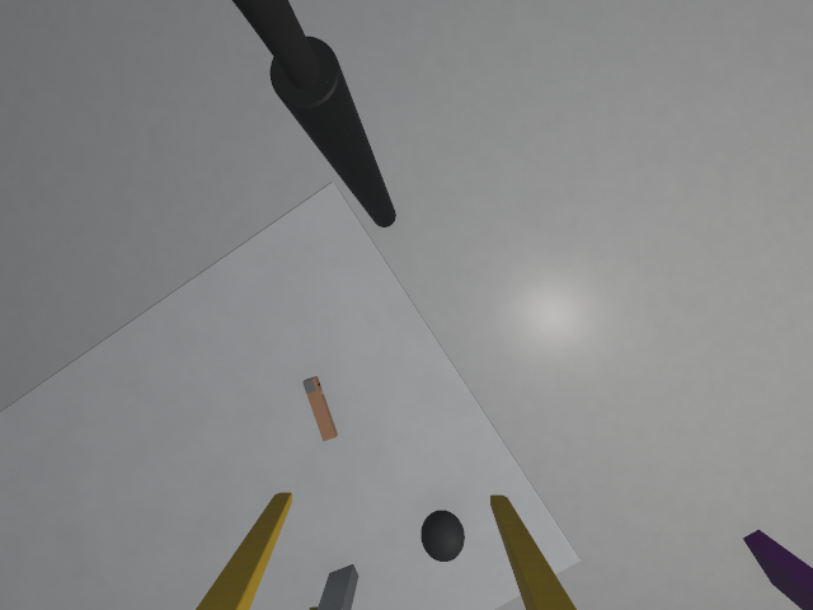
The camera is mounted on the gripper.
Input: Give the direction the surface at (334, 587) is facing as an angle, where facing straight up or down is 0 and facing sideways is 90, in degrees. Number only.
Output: 90
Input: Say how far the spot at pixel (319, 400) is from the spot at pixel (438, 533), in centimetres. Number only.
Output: 22.4
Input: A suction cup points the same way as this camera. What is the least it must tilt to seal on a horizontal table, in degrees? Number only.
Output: 4
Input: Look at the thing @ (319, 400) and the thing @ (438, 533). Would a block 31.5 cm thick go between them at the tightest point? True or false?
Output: false
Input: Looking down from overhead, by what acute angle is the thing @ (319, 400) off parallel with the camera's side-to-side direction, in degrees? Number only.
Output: 71
